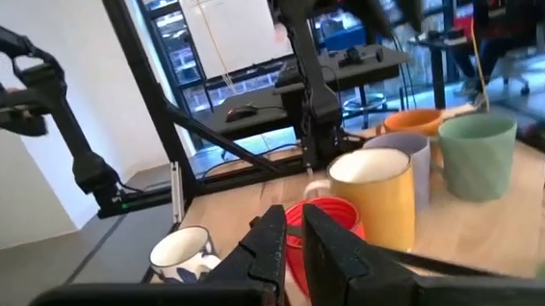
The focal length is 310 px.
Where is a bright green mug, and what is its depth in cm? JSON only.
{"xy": [484, 140], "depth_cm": 38.1}
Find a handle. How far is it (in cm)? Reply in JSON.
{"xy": [322, 184], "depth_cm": 38.1}
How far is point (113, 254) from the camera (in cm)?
236.9
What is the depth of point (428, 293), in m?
0.037
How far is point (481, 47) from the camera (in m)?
1.927
